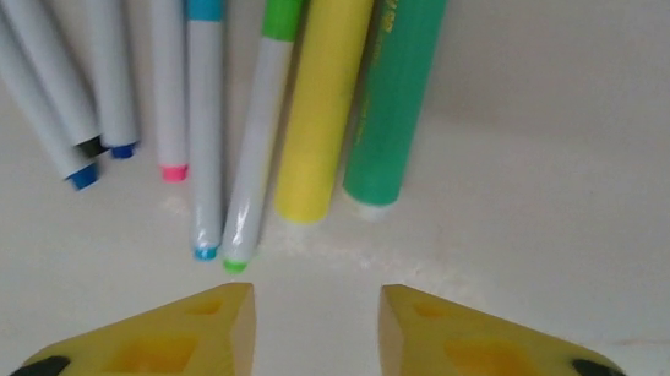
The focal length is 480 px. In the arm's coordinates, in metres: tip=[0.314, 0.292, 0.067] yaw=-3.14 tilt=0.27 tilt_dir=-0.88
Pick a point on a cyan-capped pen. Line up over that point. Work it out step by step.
Cyan-capped pen: at (205, 86)
Where the gripper would land: (347, 206)
Offset right in the picture ≈ -0.040 m
Offset up in the picture ≈ 0.035 m
Picture right, in the arm's axes = (cos(yaw), sin(yaw)) = (cos(-3.14), sin(-3.14)) = (-1.000, -0.002)
Picture up, in the arm's axes = (-sin(yaw), cos(yaw)) = (0.002, -1.000)
Move = offset right × picture right + offset up × picture up = -0.040 × (-1.000, -0.002) + 0.035 × (0.002, -1.000) = (0.040, -0.035) m
Target = tip + move = (0.314, 0.292) + (0.040, -0.035) = (0.354, 0.257) m
Length of the move = √(0.040² + (-0.035)²) = 0.053 m
Already lined up (within 0.02 m)? 0.053 ≥ 0.02, so no
